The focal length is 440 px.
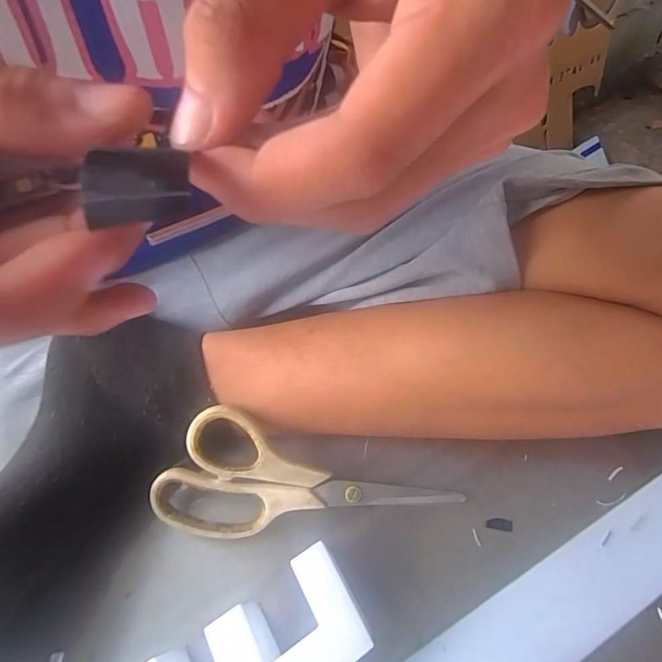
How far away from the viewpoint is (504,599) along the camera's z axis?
0.851ft

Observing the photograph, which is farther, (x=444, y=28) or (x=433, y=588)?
(x=433, y=588)

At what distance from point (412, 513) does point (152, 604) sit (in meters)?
0.161

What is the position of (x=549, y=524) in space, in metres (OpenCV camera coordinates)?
(0.144, 0.125, 0.272)

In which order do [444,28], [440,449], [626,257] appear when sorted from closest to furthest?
[444,28]
[626,257]
[440,449]

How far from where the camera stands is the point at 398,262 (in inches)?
11.58

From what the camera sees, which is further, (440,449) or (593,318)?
(440,449)

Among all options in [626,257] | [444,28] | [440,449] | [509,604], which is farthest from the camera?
[440,449]

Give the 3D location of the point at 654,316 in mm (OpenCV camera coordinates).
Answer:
(179, -8, 215)

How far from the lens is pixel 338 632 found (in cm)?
23.3

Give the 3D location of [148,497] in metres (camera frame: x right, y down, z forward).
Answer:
(-0.104, 0.098, 0.291)

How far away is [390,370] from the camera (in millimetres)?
263

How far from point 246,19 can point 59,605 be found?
1.041 feet

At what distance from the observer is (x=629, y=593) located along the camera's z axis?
252 millimetres

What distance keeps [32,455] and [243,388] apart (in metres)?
0.117

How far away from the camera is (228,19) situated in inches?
3.31

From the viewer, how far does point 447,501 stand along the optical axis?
0.286 m

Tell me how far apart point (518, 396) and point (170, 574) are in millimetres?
234

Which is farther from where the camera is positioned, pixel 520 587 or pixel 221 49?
pixel 520 587

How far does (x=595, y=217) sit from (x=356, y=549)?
0.817 ft

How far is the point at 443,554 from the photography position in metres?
0.275

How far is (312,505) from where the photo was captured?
28.5 cm

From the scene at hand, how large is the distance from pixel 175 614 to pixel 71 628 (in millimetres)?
53
